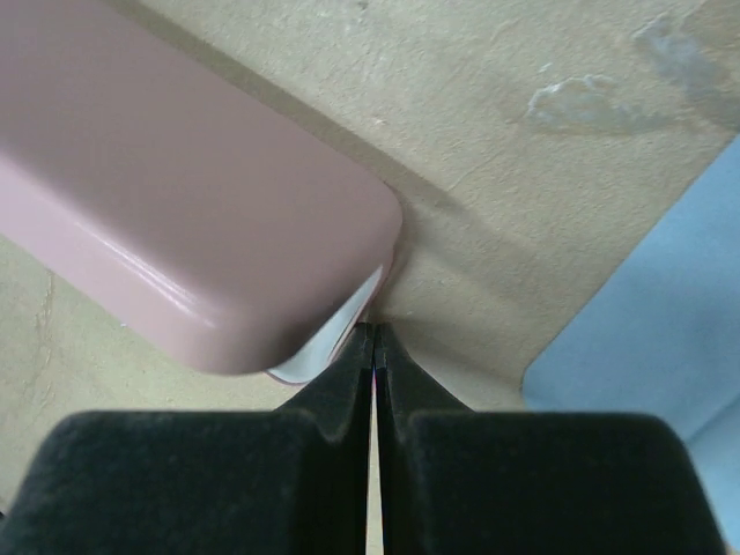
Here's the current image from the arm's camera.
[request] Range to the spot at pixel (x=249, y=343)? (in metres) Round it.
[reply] about 0.07 metres
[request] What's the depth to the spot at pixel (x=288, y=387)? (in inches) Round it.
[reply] about 7 inches
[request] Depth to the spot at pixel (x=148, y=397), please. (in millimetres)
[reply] about 207 millimetres
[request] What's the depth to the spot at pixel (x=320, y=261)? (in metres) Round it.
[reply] about 0.09 metres
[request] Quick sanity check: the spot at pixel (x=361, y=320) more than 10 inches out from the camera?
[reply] no
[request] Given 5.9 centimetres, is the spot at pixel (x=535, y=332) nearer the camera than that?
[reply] no
